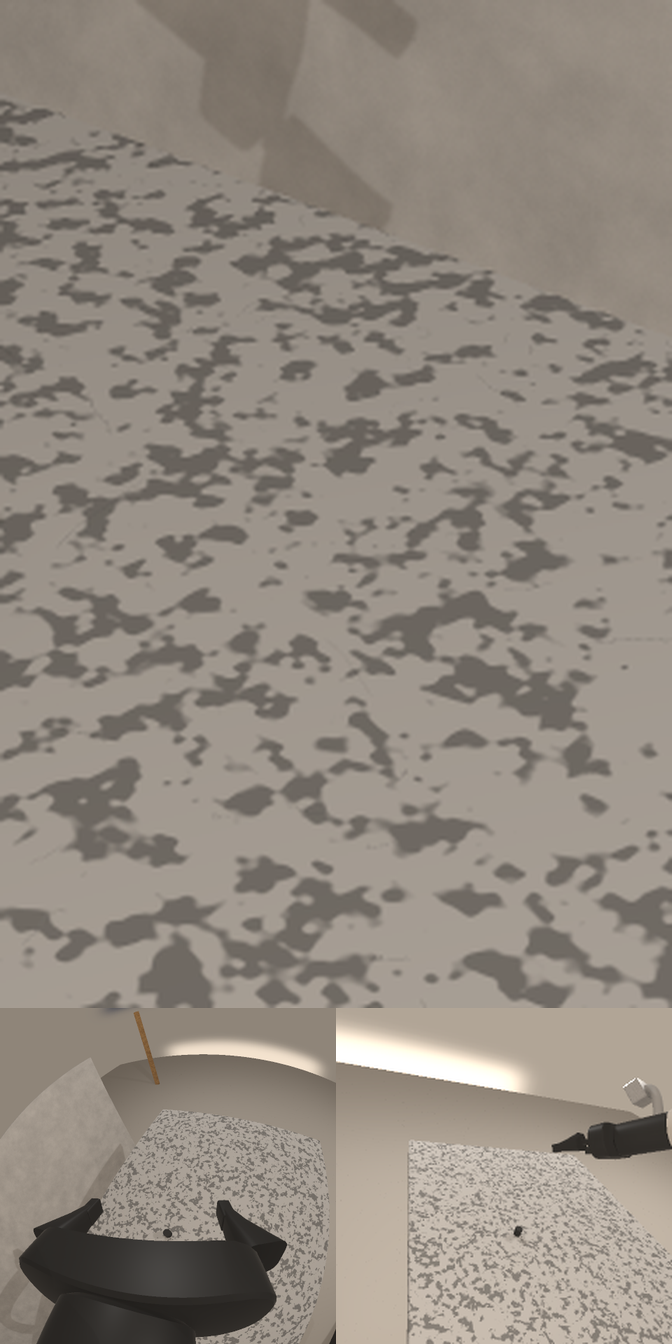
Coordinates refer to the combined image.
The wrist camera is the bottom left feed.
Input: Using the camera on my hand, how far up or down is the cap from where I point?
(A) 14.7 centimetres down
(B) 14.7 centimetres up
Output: (A) 14.7 centimetres down
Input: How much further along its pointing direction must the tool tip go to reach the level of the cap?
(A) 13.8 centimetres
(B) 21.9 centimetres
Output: (A) 13.8 centimetres
